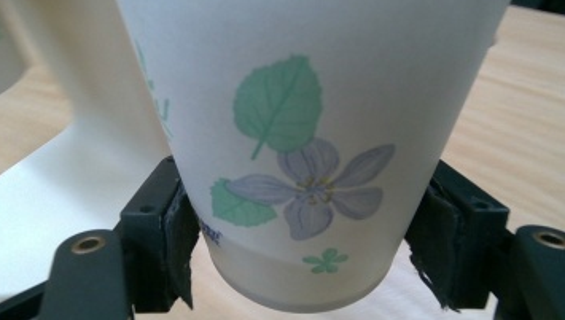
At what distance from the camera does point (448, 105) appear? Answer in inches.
2.0 inches.
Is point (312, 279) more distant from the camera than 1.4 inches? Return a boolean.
True
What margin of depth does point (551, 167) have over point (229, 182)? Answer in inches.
6.6 inches.
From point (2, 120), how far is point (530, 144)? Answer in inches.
15.3 inches.
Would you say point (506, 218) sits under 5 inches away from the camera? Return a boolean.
True
